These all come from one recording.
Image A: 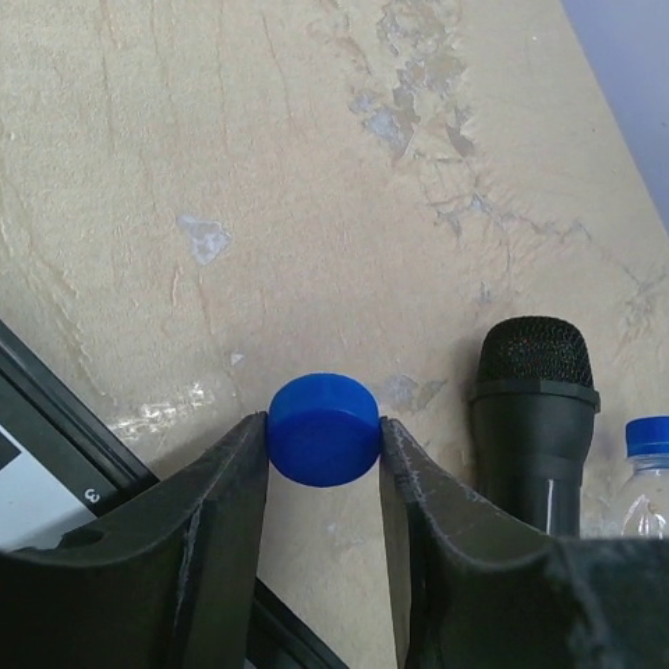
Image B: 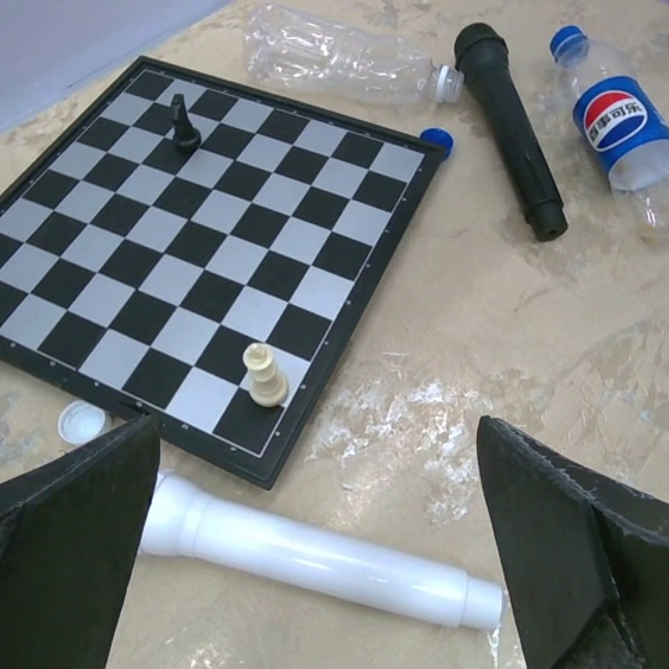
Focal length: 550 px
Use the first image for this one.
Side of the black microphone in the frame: right.
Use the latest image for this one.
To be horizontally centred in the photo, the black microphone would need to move left.
